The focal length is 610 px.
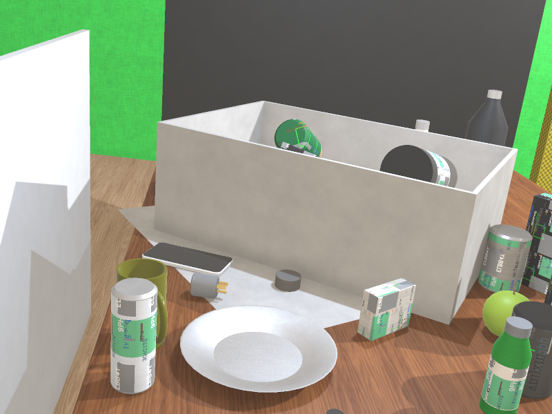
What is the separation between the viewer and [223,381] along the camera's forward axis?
751mm

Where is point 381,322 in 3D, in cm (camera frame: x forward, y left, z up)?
(91.0, -15.6, -17.1)

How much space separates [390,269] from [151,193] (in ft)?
2.18

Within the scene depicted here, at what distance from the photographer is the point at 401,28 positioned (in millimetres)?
1874

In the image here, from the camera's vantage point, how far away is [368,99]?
1939mm

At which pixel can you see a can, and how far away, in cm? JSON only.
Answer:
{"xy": [504, 258], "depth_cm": 108.0}

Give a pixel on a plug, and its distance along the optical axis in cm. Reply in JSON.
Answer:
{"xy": [206, 286], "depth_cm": 96.9}

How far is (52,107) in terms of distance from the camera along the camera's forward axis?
4.717 ft

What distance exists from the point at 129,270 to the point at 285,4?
3.991 ft

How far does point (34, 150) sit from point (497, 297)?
0.97 metres

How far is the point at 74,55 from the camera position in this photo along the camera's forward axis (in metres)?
1.64

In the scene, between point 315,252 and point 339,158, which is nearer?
point 315,252

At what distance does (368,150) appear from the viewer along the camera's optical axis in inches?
54.75

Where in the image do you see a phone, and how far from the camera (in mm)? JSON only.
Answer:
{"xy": [189, 259], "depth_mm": 1101}

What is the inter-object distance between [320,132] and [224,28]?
1.927ft

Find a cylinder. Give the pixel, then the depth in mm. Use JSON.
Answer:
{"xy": [288, 280], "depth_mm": 1028}

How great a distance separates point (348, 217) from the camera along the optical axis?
1018 millimetres

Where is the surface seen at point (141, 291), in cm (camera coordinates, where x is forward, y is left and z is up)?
(70.8, 15.6, -9.8)

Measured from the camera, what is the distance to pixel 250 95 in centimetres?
190.1

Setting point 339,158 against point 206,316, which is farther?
point 339,158

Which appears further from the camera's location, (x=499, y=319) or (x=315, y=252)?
(x=315, y=252)
